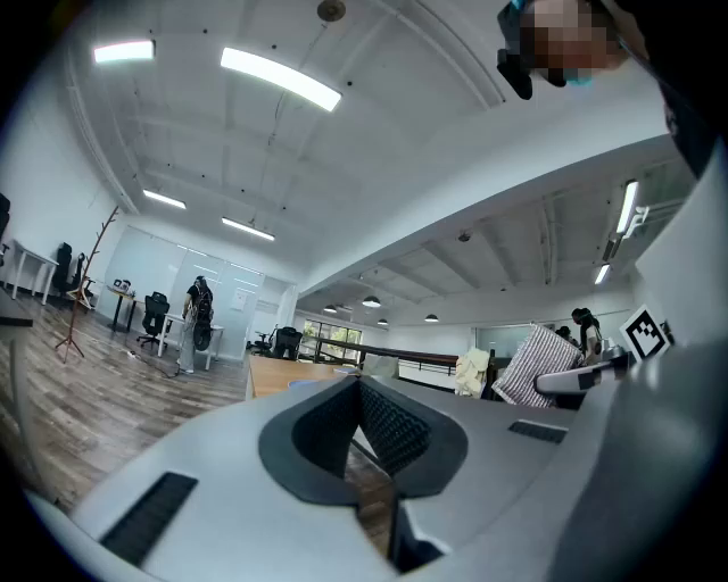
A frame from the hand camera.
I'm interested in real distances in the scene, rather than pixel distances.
**Question:** Between point (316, 312) and point (240, 267), what's the distance? A rough figure will do.
**Answer:** ~3.5 m.

**Question:** What's the camera depth reading for point (240, 267)? A rough figure will do.
**Answer:** ~3.9 m.

**Question:** which one is more distant point (488, 226) or point (347, 312)
**Answer:** Point (347, 312).

**Question:** Depth to point (462, 163), please. A rough figure will do.
**Answer:** ~1.4 m.

